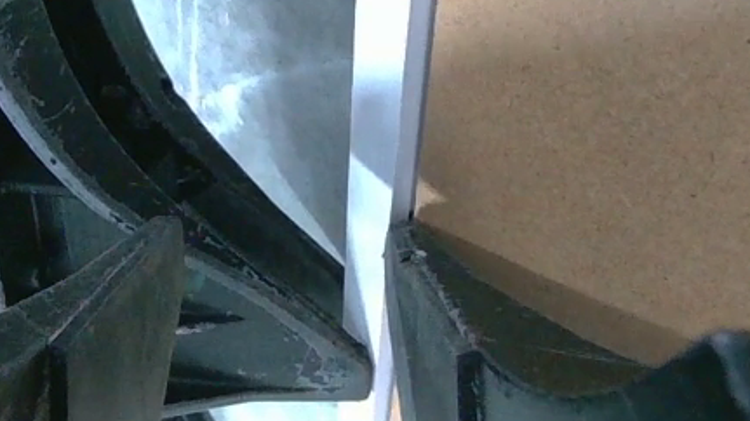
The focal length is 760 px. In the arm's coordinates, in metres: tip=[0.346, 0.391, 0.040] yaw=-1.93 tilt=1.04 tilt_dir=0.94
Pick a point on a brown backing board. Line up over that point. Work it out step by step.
Brown backing board: pixel (735, 96)
Where the gripper would land: (366, 199)
Offset right in the picture ~ 0.060 m
Offset up in the picture ~ 0.057 m
Picture right, in the arm's axes = (cos(yaw), sin(yaw)) = (cos(-1.93), sin(-1.93)) = (-0.352, -0.936)
Picture up, in the arm's axes = (-sin(yaw), cos(yaw)) = (0.936, -0.352)
Move = offset right * picture right + offset up * picture up = 0.060 * (-0.352, -0.936) + 0.057 * (0.936, -0.352) = (0.032, -0.076) m
Target = tip + move = (0.346, 0.391) + (0.032, -0.076) = (0.378, 0.315) m
Distance to move = sqrt(0.032**2 + (-0.076)**2) = 0.082 m
Lined up already (within 0.02 m)? 0.082 >= 0.02, so no
